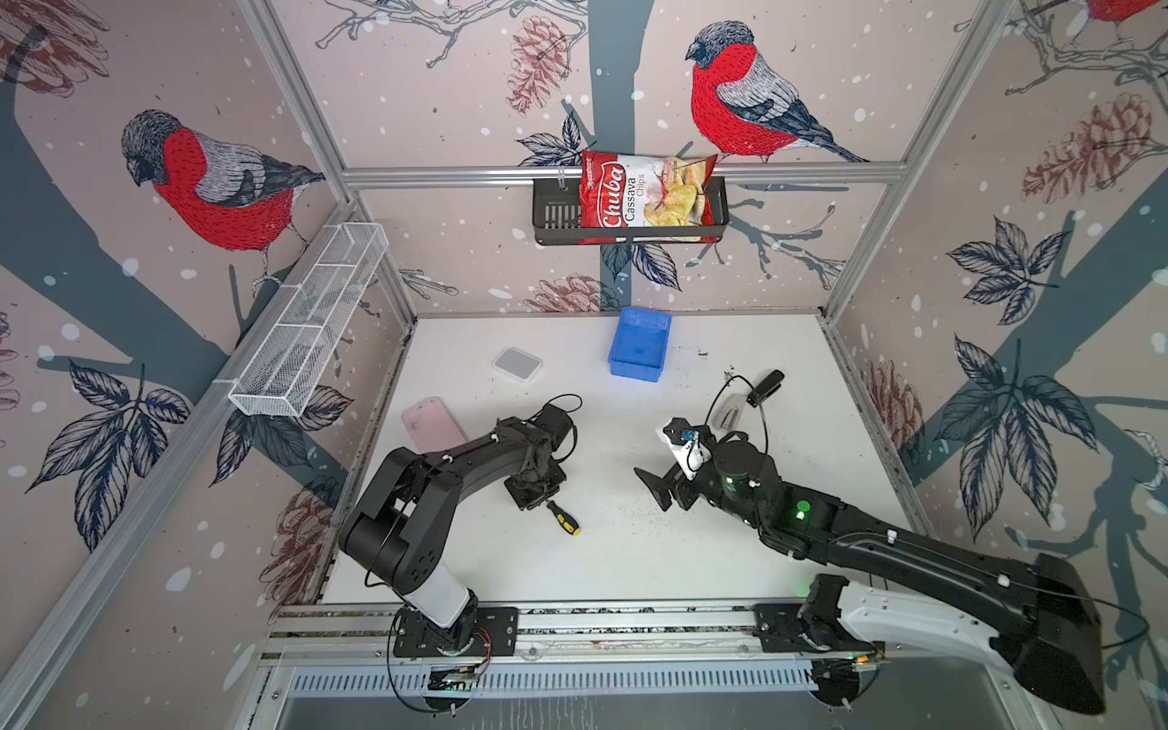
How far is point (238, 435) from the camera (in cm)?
70.0
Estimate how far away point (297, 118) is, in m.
0.831
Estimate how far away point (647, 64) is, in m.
0.822
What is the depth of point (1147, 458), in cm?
54.4
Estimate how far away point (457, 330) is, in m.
1.223
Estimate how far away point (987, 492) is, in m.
0.777
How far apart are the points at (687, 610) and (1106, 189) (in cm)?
86.1
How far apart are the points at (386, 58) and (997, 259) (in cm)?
111.2
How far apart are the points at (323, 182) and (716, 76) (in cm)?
82.0
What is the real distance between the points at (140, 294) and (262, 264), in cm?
21.2
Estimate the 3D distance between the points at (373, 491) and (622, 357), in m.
0.736
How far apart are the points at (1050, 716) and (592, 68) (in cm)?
131.0
